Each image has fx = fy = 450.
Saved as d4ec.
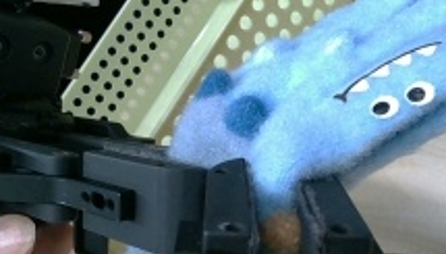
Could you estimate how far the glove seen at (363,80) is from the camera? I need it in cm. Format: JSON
{"answer_cm": 9.1}
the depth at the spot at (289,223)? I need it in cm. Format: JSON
{"answer_cm": 8.4}
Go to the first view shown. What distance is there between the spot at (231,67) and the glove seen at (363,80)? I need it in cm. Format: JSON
{"answer_cm": 20.1}
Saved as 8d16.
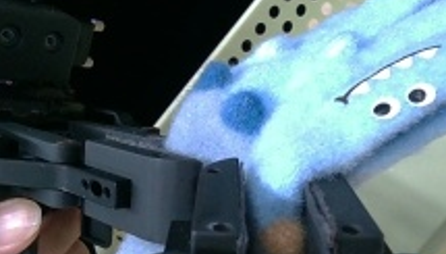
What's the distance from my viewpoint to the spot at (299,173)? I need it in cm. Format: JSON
{"answer_cm": 8.7}
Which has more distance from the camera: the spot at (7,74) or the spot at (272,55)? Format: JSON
{"answer": "spot at (7,74)"}
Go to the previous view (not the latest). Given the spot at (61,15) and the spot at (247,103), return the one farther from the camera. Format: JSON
{"answer": "spot at (61,15)"}
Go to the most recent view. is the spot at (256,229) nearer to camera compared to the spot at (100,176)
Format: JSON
{"answer": true}
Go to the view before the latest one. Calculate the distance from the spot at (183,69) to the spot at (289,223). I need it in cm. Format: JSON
{"answer_cm": 40.3}
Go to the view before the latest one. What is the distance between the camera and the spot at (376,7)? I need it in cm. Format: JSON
{"answer_cm": 10.5}
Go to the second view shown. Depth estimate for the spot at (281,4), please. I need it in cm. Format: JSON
{"answer_cm": 31.3}
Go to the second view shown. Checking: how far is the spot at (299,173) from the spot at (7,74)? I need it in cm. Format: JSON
{"answer_cm": 14.7}
